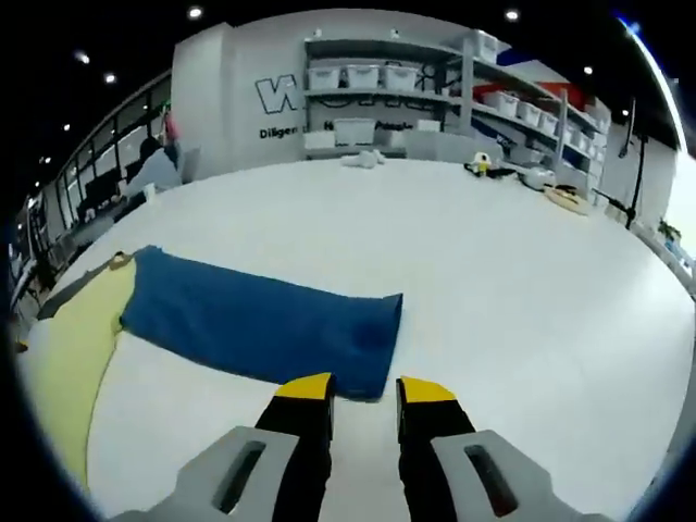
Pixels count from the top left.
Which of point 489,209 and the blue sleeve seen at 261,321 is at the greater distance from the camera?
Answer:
I think point 489,209.
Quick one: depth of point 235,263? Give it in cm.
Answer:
Close to 25.4 cm.
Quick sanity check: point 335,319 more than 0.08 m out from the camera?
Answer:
Yes.
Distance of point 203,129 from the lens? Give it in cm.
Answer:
Looks like 173.0 cm.
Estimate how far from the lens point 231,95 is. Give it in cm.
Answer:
It's 171.6 cm away.
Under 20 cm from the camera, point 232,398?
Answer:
Yes.
